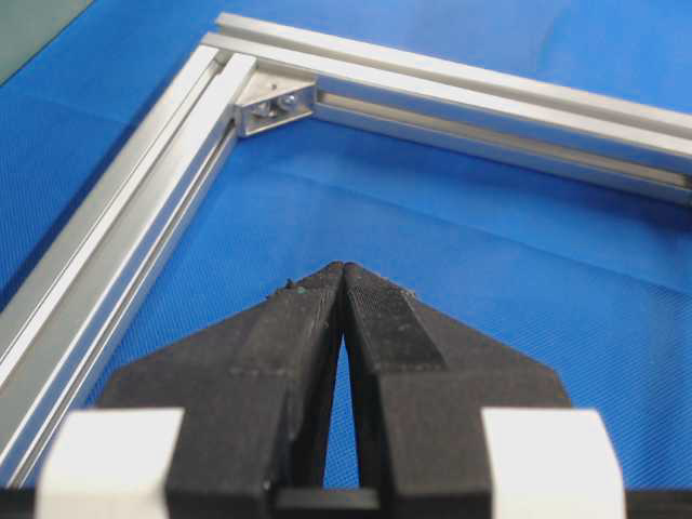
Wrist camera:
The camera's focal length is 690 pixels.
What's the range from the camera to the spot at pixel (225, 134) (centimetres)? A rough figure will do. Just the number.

32

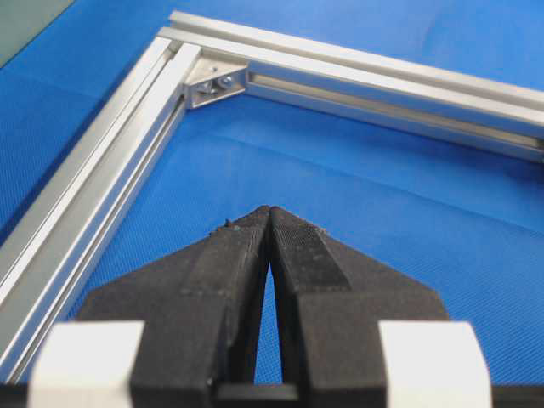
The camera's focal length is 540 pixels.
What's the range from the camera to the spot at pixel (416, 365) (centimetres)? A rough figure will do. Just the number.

6

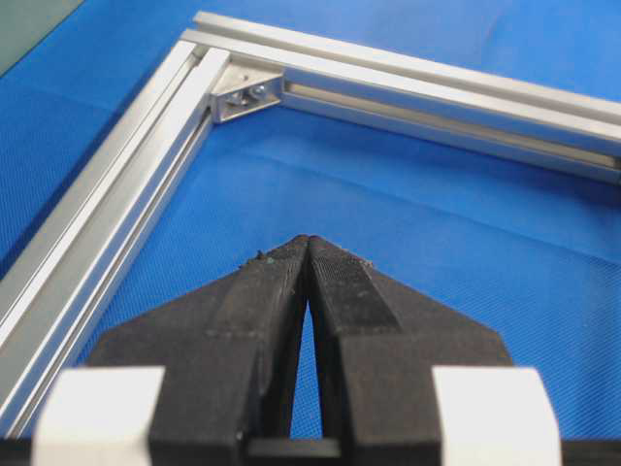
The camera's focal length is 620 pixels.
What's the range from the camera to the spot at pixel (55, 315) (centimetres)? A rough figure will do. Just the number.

22

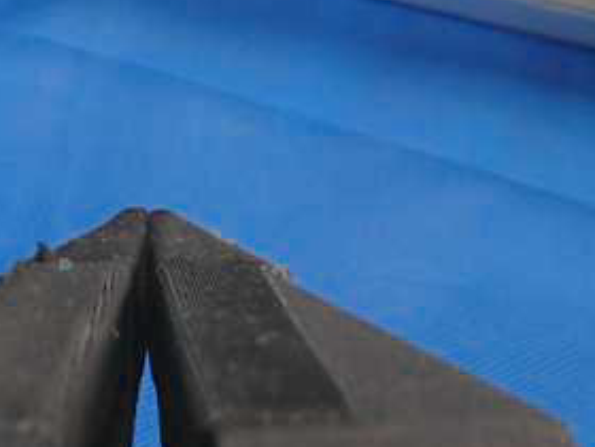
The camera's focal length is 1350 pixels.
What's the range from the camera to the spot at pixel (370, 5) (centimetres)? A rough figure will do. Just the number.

33

